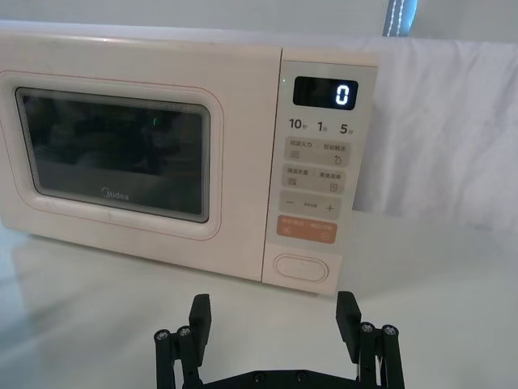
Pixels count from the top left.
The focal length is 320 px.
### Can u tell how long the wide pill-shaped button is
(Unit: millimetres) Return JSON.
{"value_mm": 59}

